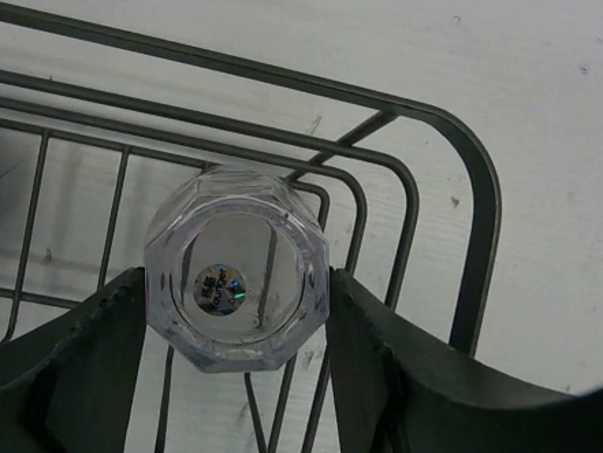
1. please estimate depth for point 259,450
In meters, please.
0.228 m
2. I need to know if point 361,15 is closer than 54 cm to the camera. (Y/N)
Y
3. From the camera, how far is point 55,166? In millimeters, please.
207 mm
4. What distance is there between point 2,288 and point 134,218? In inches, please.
2.4 in
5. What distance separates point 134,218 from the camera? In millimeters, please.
213 mm
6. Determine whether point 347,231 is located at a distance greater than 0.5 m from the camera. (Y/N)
N
